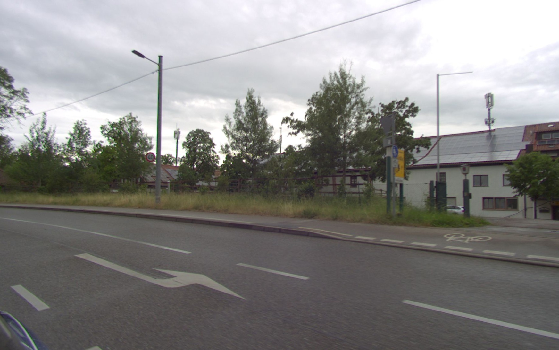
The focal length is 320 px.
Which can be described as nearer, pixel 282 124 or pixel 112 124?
pixel 282 124

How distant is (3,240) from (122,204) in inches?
502

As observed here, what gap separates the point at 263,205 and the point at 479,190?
36.4 m

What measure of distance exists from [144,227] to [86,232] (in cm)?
173

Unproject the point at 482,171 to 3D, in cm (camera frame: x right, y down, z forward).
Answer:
(2582, -38, 4033)

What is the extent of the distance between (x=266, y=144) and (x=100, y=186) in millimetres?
21669

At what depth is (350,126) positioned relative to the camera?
54.7ft

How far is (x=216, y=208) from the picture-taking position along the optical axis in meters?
16.3

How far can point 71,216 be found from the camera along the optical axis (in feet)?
52.7

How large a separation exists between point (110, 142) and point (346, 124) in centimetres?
5997

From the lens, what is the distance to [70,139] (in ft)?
115

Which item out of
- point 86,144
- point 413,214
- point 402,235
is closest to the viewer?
point 402,235

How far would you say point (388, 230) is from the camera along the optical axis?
9144 mm

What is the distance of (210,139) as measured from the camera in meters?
66.3

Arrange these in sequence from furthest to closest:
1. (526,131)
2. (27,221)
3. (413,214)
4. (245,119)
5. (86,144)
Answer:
(526,131) → (86,144) → (245,119) → (27,221) → (413,214)

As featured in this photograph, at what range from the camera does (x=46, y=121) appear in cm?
3897

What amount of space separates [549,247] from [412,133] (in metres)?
23.4

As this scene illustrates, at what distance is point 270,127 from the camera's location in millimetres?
24435

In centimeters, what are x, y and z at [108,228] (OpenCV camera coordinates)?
(-595, 180, 1118)

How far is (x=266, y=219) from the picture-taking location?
12036mm

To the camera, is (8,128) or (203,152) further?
(203,152)

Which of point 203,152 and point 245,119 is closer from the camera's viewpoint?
point 245,119

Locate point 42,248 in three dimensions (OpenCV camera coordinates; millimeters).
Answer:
(-5809, 1743, 7905)
